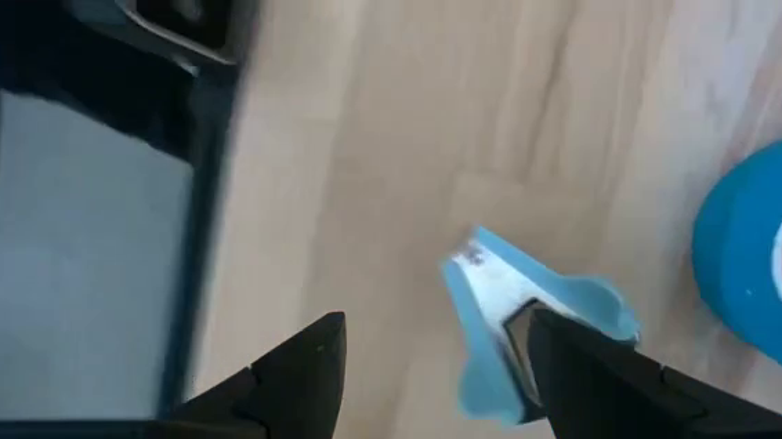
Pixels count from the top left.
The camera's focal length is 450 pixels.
what's the in-plane offset to the blue roll from the tool tip's line
(Unit: m) Number only. Use signs: + is right and up.
Answer: (0.074, 0.031)
What distance separates the blue roll from the camera, in m? Number only.
Answer: 0.102
